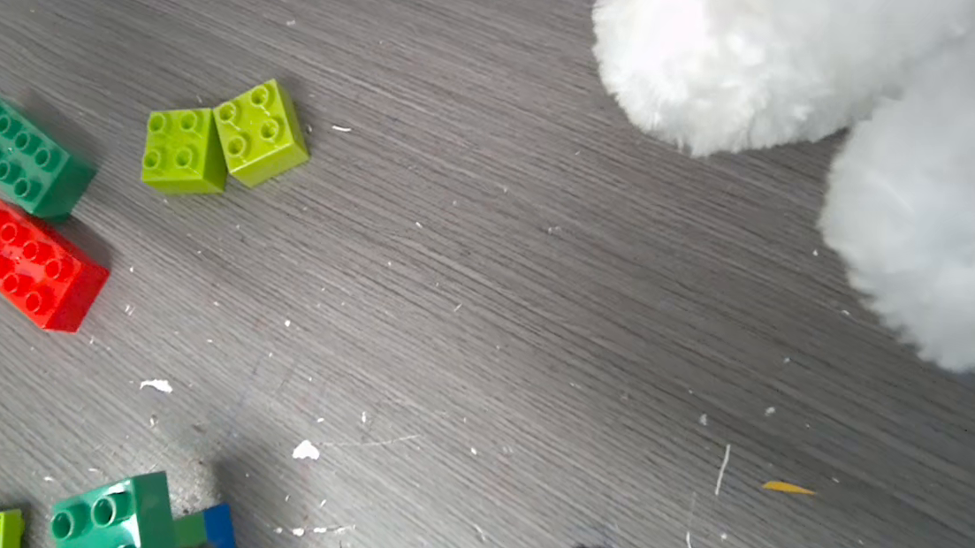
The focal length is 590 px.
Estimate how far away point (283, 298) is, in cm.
25.9
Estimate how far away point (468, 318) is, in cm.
23.7
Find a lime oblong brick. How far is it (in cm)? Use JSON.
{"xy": [260, 131], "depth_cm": 25.3}
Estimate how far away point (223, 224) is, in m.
0.275
